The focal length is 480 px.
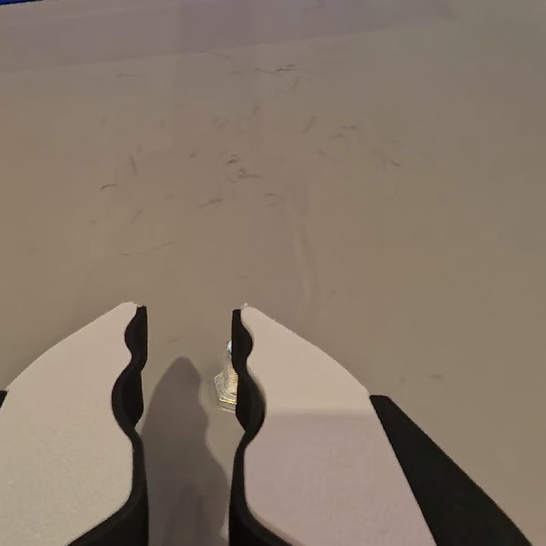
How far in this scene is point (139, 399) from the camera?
0.099 m

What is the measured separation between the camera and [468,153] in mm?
279

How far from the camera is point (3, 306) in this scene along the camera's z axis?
0.199 metres

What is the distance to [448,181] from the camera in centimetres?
26.6

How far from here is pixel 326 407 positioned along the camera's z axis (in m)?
0.090

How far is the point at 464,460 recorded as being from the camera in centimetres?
18.1

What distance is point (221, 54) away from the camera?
31.7cm

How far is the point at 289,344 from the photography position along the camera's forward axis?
0.359 feet
